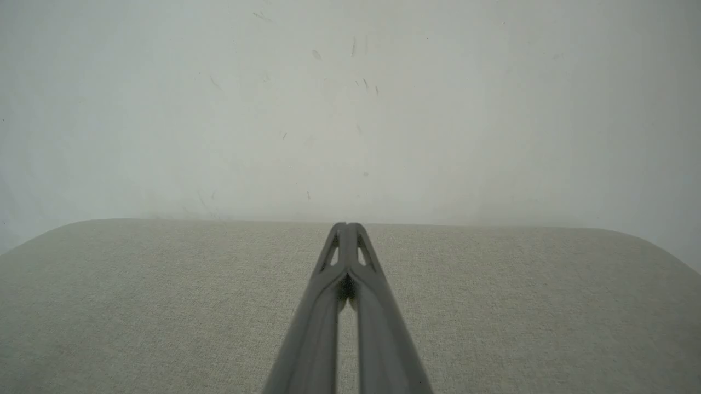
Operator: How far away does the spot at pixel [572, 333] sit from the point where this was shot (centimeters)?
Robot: 22.1
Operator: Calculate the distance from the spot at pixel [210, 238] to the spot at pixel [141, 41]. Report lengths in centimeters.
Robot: 39.7
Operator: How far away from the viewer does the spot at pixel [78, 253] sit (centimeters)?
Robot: 39.6
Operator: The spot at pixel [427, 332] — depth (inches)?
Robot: 9.2
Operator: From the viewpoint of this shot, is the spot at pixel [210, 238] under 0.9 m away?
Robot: Yes.
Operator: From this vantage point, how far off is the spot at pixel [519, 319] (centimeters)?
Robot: 23.9
